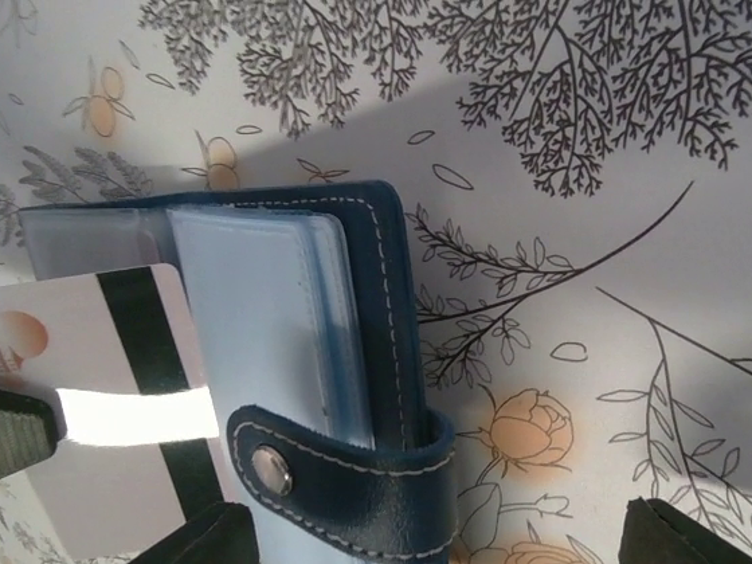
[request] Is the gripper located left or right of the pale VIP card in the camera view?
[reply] right
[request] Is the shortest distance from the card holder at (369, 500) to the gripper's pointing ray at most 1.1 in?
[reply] yes
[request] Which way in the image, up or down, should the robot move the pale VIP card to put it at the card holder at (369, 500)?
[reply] down
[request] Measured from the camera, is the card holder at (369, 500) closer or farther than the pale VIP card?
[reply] closer
